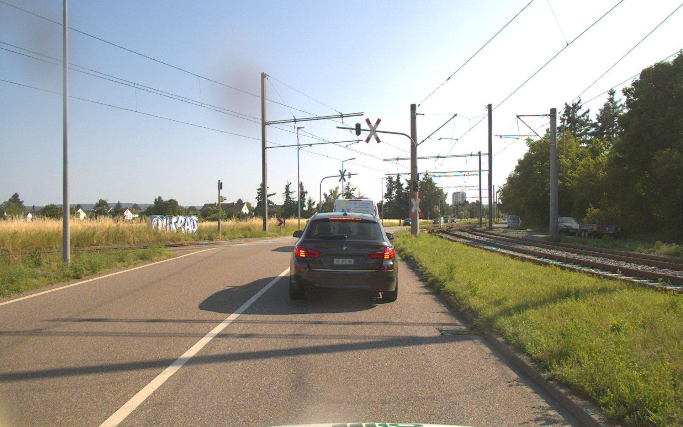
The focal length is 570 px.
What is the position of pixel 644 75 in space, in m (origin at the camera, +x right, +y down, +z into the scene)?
(18.94, -8.14, 36.56)

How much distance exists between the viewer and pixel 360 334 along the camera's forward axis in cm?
735

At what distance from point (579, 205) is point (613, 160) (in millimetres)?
14506

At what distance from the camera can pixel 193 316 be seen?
8236 mm

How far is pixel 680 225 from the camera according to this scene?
30920 millimetres

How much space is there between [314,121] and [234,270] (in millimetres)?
24760

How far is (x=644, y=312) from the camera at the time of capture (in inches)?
253

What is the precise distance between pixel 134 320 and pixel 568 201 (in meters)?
59.3

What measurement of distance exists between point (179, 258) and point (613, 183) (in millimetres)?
29157

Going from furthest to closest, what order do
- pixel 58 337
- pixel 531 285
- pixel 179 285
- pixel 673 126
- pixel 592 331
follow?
pixel 673 126
pixel 179 285
pixel 531 285
pixel 58 337
pixel 592 331

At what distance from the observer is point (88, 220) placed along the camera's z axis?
26398 mm

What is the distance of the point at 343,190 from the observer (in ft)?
245

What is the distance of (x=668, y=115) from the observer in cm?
3313

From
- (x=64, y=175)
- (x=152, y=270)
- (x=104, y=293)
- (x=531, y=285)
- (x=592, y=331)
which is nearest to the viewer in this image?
(x=592, y=331)

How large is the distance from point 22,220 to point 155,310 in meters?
17.1

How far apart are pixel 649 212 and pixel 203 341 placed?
35.8 m

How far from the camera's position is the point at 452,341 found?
6.83 meters

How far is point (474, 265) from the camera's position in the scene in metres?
12.6

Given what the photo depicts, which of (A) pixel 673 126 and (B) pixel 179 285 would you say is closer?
(B) pixel 179 285

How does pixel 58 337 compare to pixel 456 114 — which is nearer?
pixel 58 337

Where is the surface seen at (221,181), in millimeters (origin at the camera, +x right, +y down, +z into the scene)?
(-7457, -1627, 33991)

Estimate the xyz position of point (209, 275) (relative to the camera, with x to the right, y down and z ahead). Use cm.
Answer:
(-318, 144, 1325)

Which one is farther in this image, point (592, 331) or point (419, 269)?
point (419, 269)
